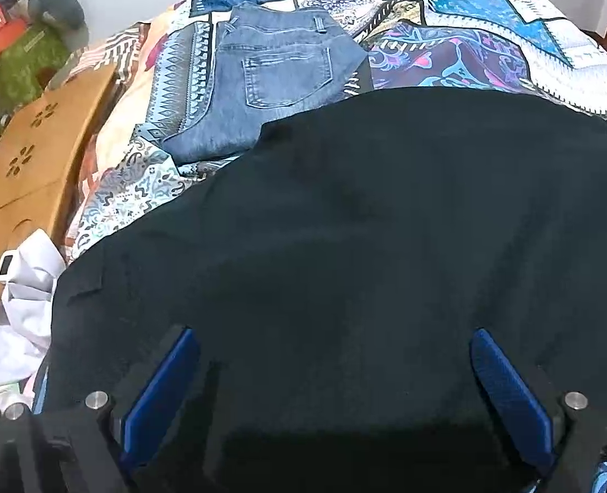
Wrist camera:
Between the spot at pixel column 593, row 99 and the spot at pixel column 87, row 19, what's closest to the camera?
spot at pixel column 593, row 99
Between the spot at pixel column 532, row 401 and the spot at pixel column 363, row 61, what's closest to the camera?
spot at pixel column 532, row 401
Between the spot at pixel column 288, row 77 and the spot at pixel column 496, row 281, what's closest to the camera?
spot at pixel column 496, row 281
